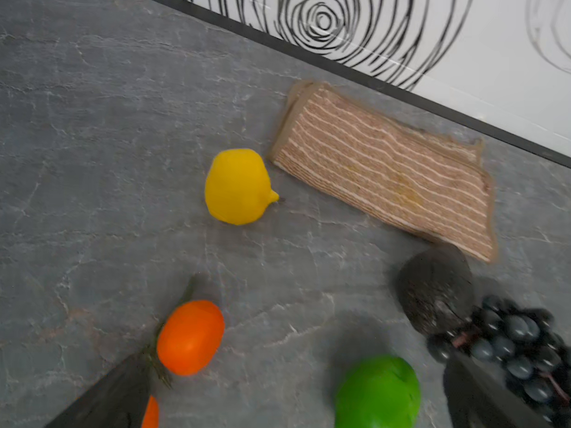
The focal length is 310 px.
[request] For the lemon seen at (239, 187) to have a larger x coordinate than the avocado seen at (434, 288), which way must the x-axis increase across the image: right or left?
[reply] Left
[request] If the avocado seen at (434, 288) were pushed directly toward the centre of the photo, which way would it move in the image, right or left?
[reply] Left
